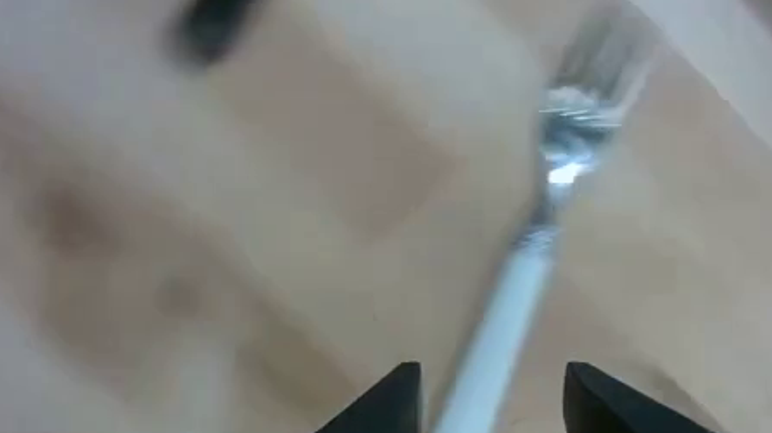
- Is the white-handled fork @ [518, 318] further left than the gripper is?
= no
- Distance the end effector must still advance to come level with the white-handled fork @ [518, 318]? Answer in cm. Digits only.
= 8.3
